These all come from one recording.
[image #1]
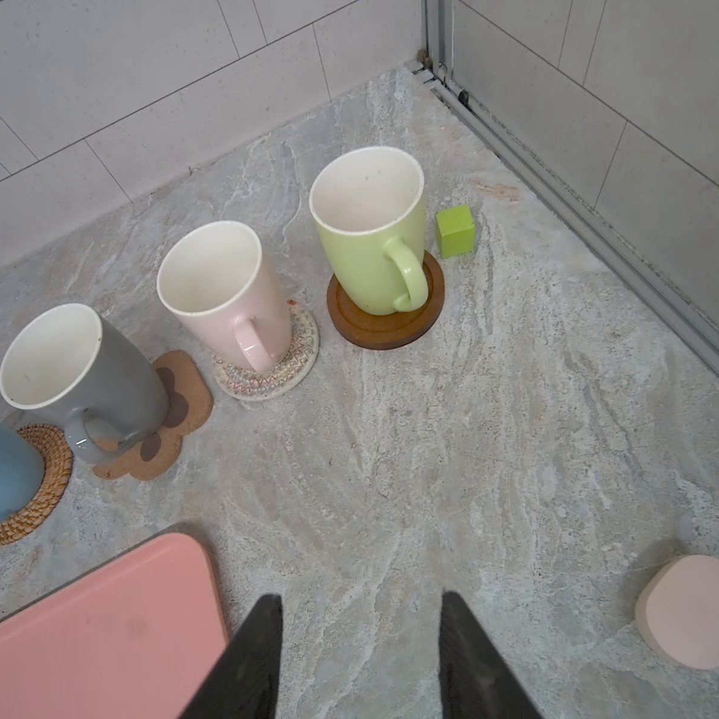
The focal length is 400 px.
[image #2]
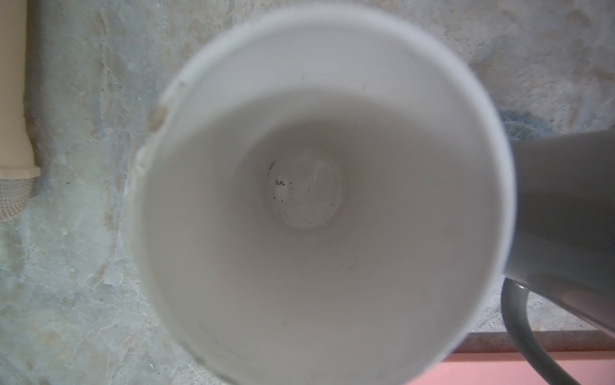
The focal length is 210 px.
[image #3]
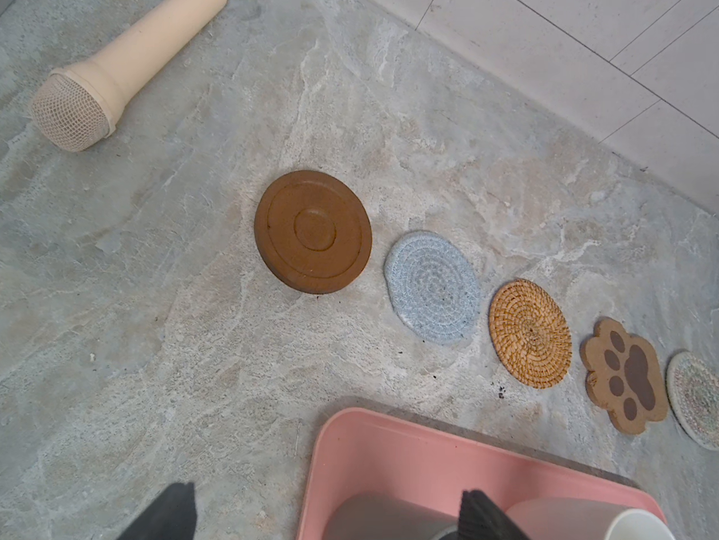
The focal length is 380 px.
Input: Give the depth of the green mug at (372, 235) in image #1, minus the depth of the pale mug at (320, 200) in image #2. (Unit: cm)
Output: 12.4 cm.
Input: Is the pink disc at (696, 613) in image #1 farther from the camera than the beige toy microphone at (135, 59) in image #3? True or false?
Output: False.
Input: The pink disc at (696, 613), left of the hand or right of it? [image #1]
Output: Right.
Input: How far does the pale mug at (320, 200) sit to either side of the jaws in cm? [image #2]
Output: 1.4 cm to the right.
